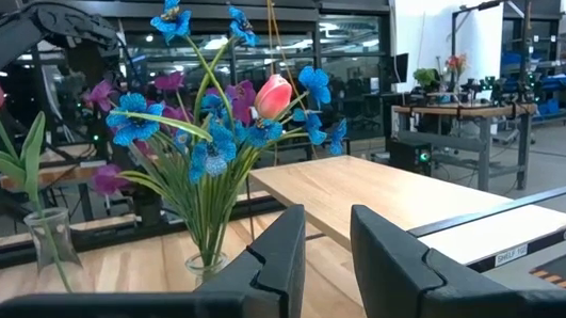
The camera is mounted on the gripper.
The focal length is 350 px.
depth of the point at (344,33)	471.7 cm
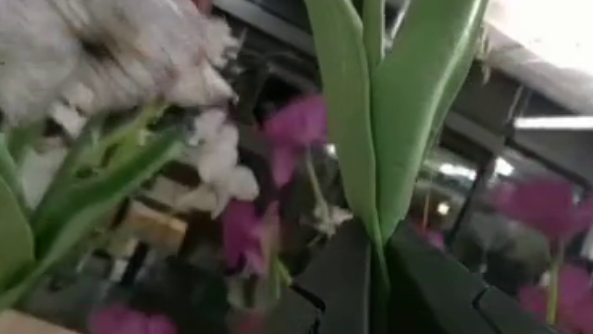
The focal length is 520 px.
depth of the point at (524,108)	422.4 cm
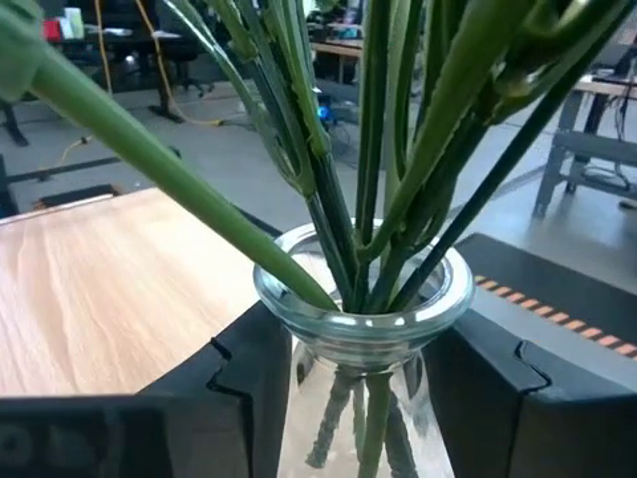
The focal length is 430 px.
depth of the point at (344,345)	7.6 cm
